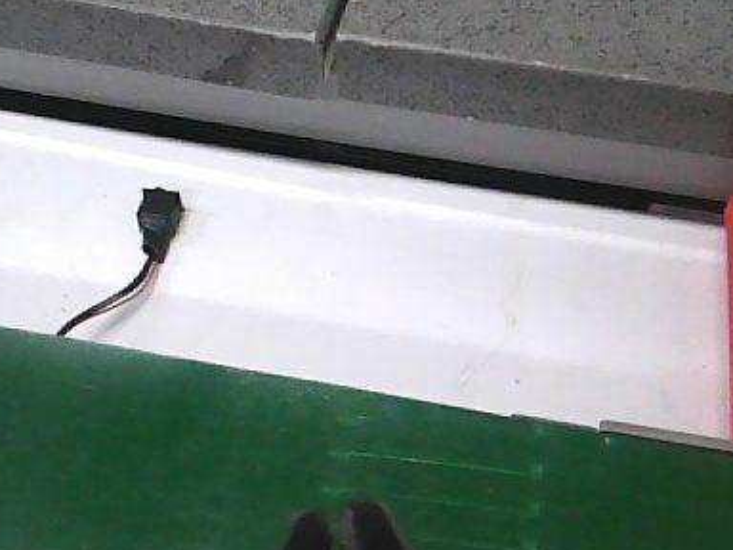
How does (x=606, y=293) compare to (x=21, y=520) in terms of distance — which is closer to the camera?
(x=21, y=520)

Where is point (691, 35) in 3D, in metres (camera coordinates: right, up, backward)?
(0.152, 0.112, -0.457)

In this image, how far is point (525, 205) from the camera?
517 millimetres

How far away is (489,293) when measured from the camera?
0.48m

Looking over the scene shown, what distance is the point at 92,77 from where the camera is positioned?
526mm

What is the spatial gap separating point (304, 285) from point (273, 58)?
0.11 meters

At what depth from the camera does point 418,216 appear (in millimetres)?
511

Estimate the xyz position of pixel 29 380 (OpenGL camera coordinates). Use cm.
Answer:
(-13.4, -4.2, -36.7)

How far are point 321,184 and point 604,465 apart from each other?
239 millimetres

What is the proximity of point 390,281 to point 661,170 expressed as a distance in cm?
15.0

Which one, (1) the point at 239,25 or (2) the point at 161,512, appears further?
(1) the point at 239,25

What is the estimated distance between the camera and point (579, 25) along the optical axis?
46.0 cm

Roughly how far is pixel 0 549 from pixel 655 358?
0.30 metres

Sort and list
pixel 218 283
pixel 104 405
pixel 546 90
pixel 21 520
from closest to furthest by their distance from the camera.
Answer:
1. pixel 21 520
2. pixel 104 405
3. pixel 546 90
4. pixel 218 283

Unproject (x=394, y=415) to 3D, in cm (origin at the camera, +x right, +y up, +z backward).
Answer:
(1.1, -5.4, -36.1)

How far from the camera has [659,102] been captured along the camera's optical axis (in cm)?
44.4

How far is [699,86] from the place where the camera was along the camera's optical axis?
1.428ft

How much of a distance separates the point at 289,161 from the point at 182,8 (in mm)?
106

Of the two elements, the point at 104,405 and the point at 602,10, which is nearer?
the point at 104,405

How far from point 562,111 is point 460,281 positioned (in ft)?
0.32

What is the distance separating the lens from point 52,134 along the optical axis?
0.54 m

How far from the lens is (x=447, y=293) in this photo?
0.48 meters

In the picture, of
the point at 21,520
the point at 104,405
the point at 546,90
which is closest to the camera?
the point at 21,520
